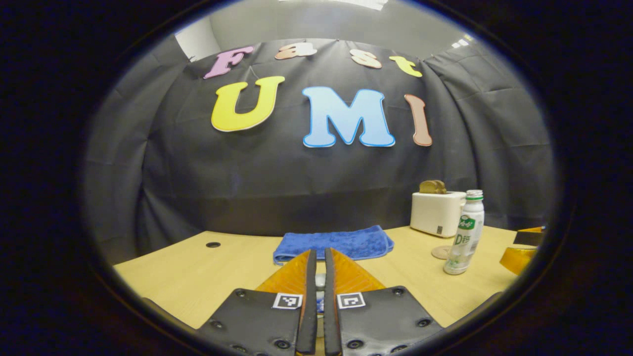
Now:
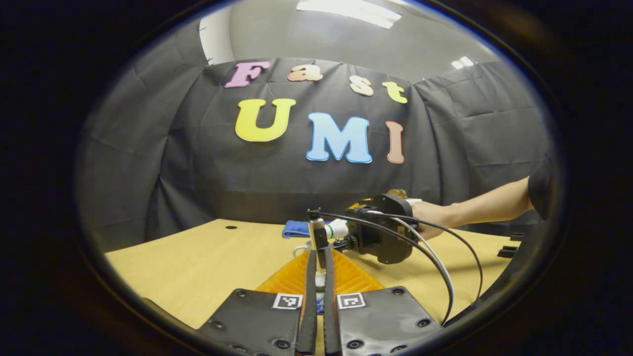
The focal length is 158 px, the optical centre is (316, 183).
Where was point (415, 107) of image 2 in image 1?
[431, 82]
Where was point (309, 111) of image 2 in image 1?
[304, 86]
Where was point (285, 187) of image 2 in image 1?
[279, 188]
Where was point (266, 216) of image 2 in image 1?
[259, 228]
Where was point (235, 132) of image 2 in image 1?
[211, 124]
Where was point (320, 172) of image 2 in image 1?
[325, 163]
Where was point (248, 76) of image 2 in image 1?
[229, 63]
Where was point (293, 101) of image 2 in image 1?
[282, 77]
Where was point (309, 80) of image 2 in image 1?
[300, 56]
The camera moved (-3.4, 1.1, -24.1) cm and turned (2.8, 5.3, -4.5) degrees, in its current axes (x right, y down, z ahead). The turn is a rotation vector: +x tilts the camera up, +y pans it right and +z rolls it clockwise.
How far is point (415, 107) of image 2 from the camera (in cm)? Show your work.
Same point in image 1: (431, 82)
Lens distortion: too large to triangulate
Depth by eye: about 96.6 cm
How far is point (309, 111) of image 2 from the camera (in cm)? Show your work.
Same point in image 1: (304, 86)
Lens distortion: too large to triangulate
Depth by eye: about 87.1 cm
